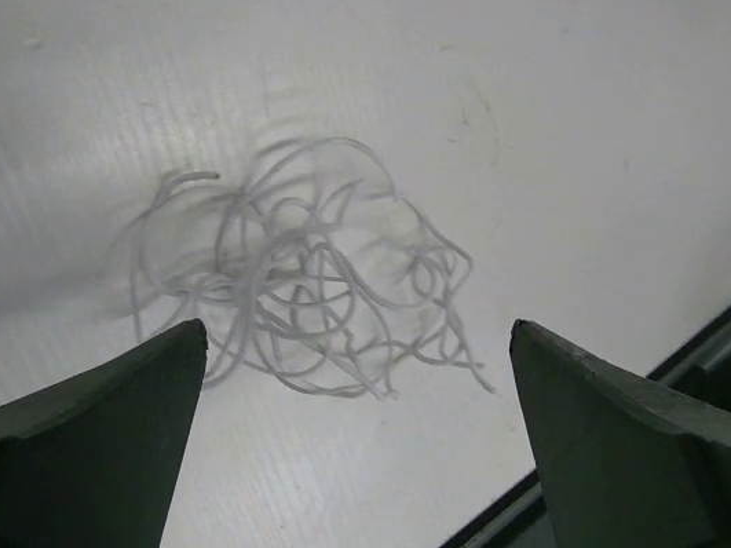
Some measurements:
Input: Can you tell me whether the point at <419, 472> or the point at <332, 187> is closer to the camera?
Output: point at <332, 187>
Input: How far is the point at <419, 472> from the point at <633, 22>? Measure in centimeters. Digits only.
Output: 29.2
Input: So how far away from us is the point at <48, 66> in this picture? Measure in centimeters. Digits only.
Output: 16.8
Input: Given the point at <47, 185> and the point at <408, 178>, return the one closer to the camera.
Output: point at <47, 185>
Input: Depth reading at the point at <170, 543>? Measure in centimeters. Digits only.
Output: 22.4
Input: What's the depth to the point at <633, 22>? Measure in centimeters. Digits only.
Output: 32.0
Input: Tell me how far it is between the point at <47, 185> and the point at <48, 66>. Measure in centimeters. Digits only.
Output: 3.7
